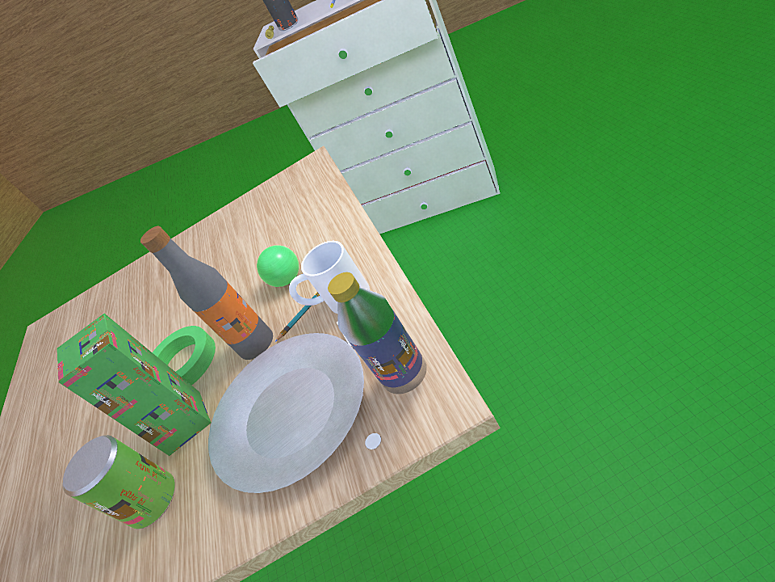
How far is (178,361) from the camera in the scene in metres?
0.87

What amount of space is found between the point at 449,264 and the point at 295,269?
1.05 metres

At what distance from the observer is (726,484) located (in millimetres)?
1082

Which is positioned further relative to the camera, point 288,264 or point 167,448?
point 288,264

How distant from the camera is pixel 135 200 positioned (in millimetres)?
3469

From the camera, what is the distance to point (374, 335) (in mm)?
567

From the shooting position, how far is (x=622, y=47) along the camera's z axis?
7.501ft

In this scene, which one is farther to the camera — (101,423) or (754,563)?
(754,563)

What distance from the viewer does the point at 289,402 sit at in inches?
27.60

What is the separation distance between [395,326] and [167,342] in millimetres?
467

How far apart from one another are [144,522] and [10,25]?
3.61 metres

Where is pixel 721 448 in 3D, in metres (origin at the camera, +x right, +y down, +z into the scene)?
(0.697, 0.328, 1.129)

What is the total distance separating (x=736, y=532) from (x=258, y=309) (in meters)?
0.98

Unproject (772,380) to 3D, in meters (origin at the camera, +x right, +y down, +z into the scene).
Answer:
(0.838, 0.194, 1.174)

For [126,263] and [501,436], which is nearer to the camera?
[501,436]

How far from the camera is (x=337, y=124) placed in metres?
1.78

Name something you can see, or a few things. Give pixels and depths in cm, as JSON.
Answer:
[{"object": "plate", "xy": [286, 413], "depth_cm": 69.1}, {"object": "mug", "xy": [320, 263], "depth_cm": 78.4}]

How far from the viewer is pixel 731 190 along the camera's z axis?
1.56 metres
